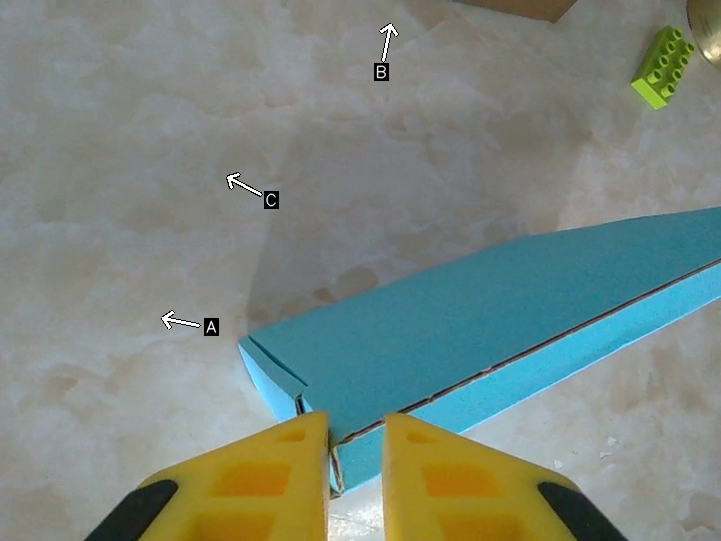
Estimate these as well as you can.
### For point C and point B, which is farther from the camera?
point B

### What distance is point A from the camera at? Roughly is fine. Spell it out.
two hundred twenty-two millimetres

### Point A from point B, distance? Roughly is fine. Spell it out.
two hundred twenty-five millimetres

